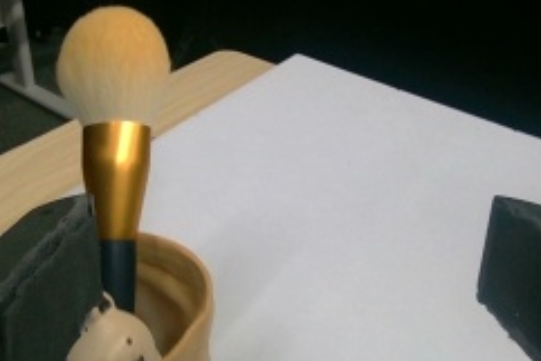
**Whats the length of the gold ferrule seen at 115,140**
Around 4.5 centimetres.

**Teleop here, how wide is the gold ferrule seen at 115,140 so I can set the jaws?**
Around 2.3 centimetres.

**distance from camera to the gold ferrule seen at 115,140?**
Around 18.8 centimetres.

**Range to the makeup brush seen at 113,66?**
Around 18.6 centimetres.

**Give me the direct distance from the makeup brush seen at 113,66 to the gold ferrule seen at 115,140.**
Around 2.8 centimetres.

